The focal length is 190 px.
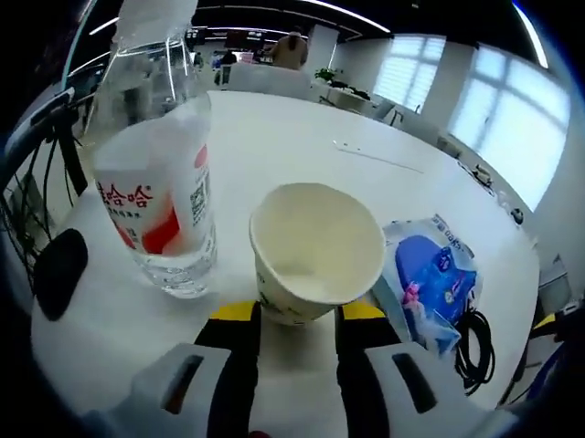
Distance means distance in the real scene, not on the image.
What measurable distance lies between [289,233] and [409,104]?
387.8 centimetres

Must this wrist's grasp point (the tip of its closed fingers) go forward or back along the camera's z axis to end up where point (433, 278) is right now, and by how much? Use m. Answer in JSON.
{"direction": "forward", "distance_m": 0.034}

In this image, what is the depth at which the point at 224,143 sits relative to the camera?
0.298 meters

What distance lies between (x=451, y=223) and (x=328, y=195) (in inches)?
13.99

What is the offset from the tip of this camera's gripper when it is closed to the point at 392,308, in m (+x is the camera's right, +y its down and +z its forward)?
(0.078, 0.022, 0.004)

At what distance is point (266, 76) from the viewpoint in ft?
2.538

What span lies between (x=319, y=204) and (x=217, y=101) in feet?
2.135

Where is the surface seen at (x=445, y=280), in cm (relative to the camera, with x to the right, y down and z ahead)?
(16.4, 7.0, 16.0)

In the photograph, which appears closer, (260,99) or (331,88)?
(260,99)

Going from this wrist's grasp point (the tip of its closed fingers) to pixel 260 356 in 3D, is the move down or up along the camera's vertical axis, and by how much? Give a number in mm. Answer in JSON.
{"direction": "down", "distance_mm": 41}

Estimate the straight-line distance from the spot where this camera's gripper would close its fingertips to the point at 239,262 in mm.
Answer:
55

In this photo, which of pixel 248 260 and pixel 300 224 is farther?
pixel 248 260

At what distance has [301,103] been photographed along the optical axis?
2.405 ft

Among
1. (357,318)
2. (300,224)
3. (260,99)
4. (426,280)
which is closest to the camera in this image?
(357,318)

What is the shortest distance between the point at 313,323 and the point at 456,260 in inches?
7.43

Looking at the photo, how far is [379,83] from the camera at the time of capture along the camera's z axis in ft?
10.823

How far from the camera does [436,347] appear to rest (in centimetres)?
9.5

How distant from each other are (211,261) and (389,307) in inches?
5.42

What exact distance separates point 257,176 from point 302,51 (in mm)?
2514

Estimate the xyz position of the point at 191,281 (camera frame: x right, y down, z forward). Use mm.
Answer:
(-66, 39, 101)

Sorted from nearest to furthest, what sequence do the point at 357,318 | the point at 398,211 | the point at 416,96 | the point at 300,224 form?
the point at 357,318
the point at 300,224
the point at 398,211
the point at 416,96

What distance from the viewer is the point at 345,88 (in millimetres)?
2745

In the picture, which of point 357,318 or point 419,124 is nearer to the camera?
point 357,318

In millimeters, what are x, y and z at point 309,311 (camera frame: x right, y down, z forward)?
(5, 41, 77)

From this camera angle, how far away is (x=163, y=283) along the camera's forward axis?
0.307 feet

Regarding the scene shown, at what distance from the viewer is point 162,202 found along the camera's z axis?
2.23 inches

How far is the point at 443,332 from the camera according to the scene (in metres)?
0.095
